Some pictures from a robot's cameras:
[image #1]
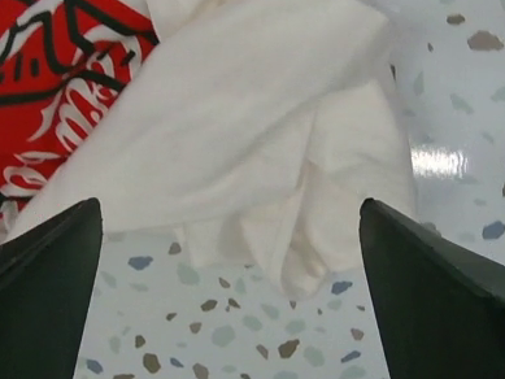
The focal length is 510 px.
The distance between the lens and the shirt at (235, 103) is 27.9 cm.
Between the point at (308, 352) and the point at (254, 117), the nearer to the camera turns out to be the point at (254, 117).
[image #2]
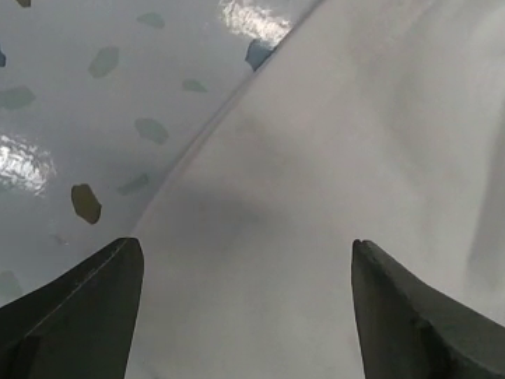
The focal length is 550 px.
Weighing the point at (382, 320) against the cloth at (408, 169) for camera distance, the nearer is the point at (382, 320).
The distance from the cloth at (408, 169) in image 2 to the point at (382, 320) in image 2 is 10.0 cm.
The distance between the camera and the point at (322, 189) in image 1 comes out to 30.9 cm.
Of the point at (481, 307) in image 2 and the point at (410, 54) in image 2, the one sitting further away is the point at (481, 307) in image 2.
